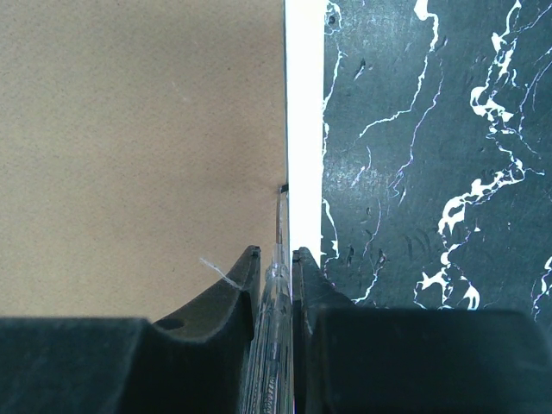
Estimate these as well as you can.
Please give distance of point x=277, y=206 from point x=375, y=155. Report lengths in millimeters. Just the number.
Answer:
67
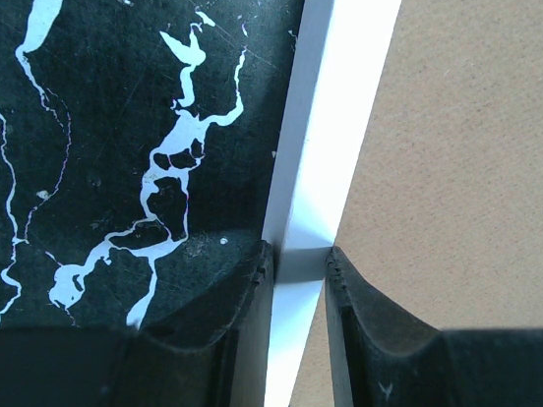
Please give distance of point x=26, y=256 from point x=363, y=297. Report lengths in millimeters. Just the number.
Answer:
118
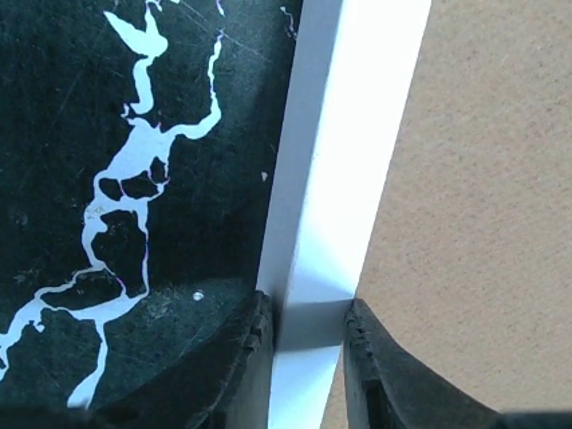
Please give distance of point x=302, y=110 from point x=217, y=262. Report lengths in millimeters. Just the number.
Answer:
54
